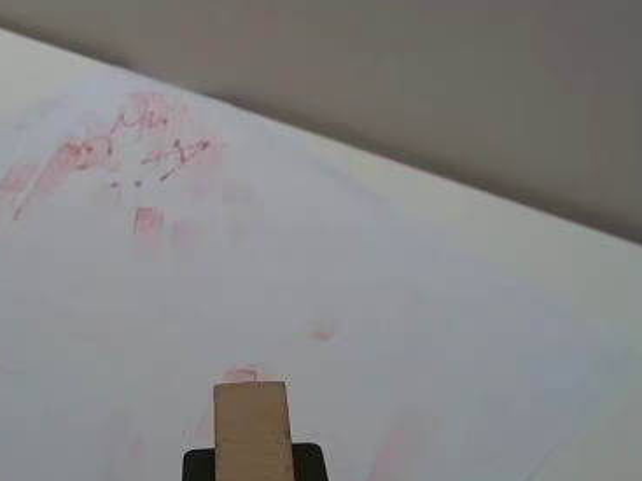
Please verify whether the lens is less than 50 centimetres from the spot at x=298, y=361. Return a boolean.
True
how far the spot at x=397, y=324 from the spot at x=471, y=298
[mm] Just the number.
34
